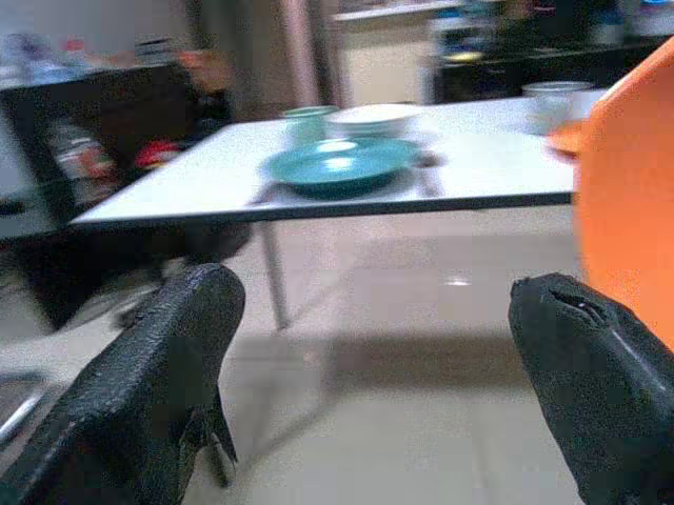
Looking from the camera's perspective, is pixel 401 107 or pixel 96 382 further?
pixel 401 107

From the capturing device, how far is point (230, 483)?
2.952 ft

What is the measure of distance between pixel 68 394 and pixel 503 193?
1.656 ft

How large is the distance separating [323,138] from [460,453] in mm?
685

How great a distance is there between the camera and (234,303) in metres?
0.098

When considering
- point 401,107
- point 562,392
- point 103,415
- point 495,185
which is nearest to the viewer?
point 103,415

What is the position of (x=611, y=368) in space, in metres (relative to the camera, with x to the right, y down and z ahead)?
(0.042, 0.018, 0.068)

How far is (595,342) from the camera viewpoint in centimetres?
7.0

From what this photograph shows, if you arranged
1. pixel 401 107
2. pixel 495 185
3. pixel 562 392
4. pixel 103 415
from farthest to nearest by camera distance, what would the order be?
pixel 401 107, pixel 495 185, pixel 562 392, pixel 103 415

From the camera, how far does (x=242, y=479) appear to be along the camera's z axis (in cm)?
89.8

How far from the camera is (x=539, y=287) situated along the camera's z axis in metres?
0.086

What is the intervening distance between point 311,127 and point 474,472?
2.382 feet

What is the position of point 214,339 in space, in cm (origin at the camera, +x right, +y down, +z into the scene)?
(-2.4, 1.6, 8.3)

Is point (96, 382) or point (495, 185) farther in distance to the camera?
point (495, 185)

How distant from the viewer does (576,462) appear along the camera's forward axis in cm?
7.5

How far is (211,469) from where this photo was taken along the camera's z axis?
924 millimetres

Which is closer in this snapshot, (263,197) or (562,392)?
(562,392)

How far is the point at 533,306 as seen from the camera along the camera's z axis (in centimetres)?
8.7

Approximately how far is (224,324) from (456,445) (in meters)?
0.937

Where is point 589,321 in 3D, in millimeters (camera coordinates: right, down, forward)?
(42, 11, 73)

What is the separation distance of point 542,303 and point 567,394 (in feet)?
0.055

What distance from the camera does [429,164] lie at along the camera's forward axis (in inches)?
24.30
